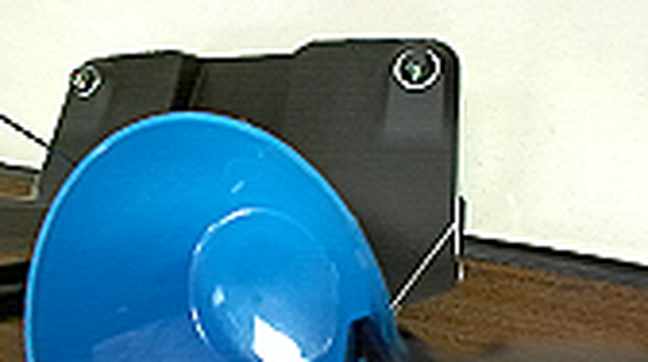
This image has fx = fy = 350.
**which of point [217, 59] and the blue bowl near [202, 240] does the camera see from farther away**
That's point [217, 59].

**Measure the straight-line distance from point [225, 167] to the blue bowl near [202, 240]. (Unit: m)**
They're about 0.054 metres apart.

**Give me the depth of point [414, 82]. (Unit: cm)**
It's 43.0 centimetres away.

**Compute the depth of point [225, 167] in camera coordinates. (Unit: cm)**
Looks like 16.4 centimetres.

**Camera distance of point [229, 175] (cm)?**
Estimated at 16.7 centimetres.

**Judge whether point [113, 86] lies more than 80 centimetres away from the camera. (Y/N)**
N

